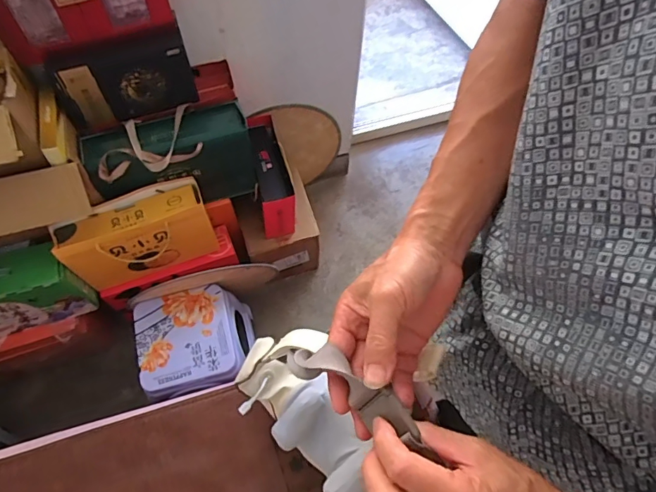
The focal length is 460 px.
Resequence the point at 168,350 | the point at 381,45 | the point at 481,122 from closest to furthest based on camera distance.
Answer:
1. the point at 481,122
2. the point at 168,350
3. the point at 381,45

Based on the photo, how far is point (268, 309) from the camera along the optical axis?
1459 millimetres

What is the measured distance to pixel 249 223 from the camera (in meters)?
1.30

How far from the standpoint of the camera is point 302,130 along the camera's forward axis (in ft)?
4.56

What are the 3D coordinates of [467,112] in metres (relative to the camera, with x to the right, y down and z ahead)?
(0.118, -0.114, 0.406)

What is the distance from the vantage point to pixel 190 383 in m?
1.09

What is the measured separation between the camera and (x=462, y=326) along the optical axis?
0.46m

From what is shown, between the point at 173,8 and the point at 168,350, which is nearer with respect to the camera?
the point at 173,8

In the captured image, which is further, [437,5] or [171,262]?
[437,5]

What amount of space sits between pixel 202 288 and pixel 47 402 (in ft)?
2.03

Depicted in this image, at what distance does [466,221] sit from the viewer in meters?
0.40

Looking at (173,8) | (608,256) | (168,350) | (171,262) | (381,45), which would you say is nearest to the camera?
(608,256)

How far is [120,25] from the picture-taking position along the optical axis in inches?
34.87

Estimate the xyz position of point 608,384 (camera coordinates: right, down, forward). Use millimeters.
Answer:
(170, 84, 297)

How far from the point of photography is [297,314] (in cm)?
146.3

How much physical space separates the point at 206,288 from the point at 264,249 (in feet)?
0.73

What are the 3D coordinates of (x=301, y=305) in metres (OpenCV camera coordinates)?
(-0.089, 0.192, 1.481)

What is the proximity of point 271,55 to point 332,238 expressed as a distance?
654 millimetres

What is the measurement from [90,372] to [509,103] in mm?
1439

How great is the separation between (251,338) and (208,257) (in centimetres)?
28.7

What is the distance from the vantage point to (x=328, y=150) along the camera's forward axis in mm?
1549

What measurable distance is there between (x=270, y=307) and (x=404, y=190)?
2.172 feet
